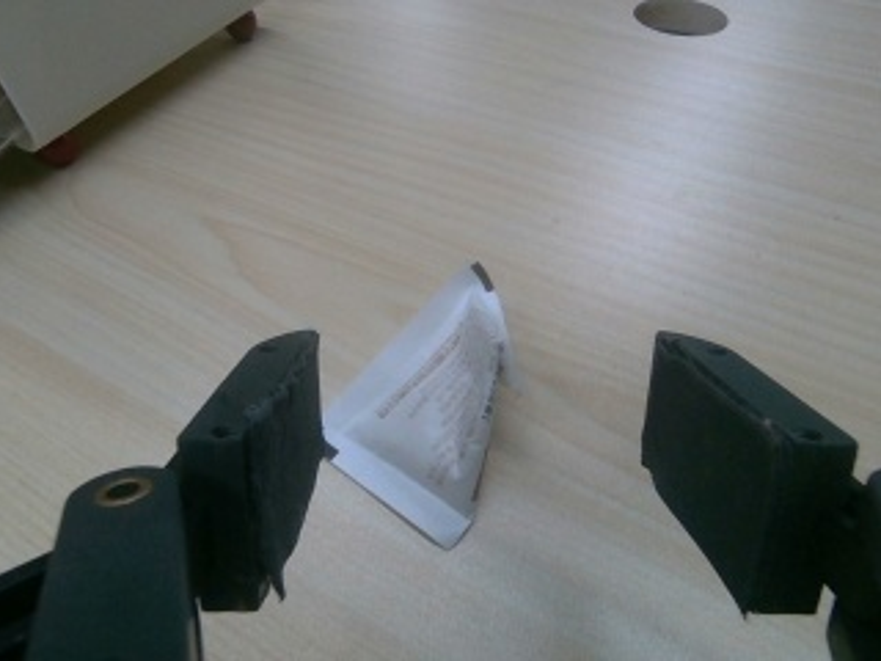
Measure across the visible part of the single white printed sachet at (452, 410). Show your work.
Real size ≈ 5.4 cm
Endpoints: (373, 494), (508, 352)
Apparent size = √((508 − 373)² + (494 − 352)²) = 196 px
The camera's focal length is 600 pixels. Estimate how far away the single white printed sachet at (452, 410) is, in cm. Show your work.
Distance from the camera = focal length × real size / apparent size = 600 × 5.4 / 196 = 16.5 cm
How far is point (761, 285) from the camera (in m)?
0.196
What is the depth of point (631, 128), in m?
0.255
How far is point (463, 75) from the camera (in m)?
0.285
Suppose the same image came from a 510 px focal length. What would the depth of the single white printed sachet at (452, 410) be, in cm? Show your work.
Distance from the camera = focal length × real size / apparent size = 510 × 5.4 / 196 = 14.1 cm
